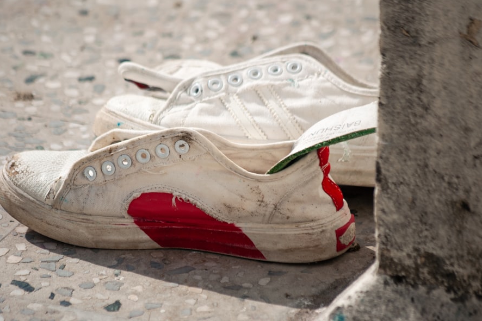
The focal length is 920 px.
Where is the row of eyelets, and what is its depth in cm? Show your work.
Location: (238, 77)
Edge pixels: (189, 90), (301, 64)
Apparent span = sqrt((301 - 189)^2 + (90 - 64)^2) = 115 px
True span ≈ 9.7 cm
Depth = focal length * true span / apparent span = 920 * 9.7 / 115 = 77.6 cm
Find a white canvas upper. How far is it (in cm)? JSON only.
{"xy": [187, 180], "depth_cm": 67.6}
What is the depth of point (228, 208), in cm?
67.7
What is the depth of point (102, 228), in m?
0.69
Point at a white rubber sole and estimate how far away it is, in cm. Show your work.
Location: (135, 238)
Edge pixels: (2, 205), (350, 243)
Apparent span = sqrt((350 - 2)^2 + (243 - 205)^2) = 350 px
True span ≈ 26.2 cm
Depth = focal length * true span / apparent span = 920 * 26.2 / 350 = 68.9 cm
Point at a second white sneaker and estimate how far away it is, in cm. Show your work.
Location: (251, 102)
Edge pixels: (109, 100), (375, 100)
Apparent span = 375 - 109 = 266 px
True span ≈ 22.1 cm
Depth = focal length * true span / apparent span = 920 * 22.1 / 266 = 76.4 cm
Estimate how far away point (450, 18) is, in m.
0.55
